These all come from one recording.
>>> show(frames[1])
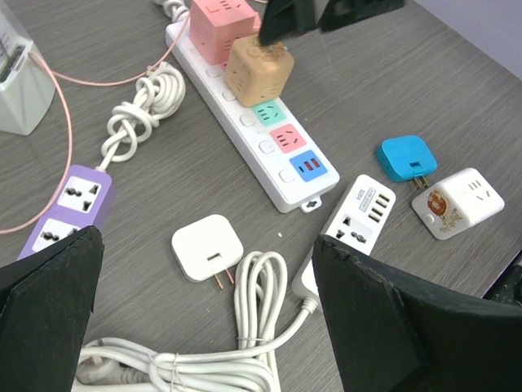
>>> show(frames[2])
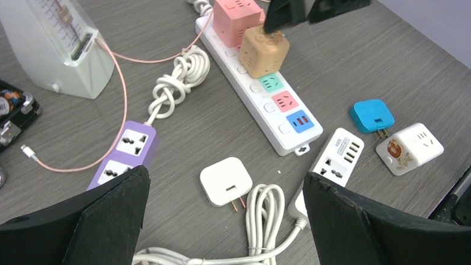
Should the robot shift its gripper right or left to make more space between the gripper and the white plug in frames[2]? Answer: left
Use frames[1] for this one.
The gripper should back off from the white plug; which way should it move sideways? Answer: left
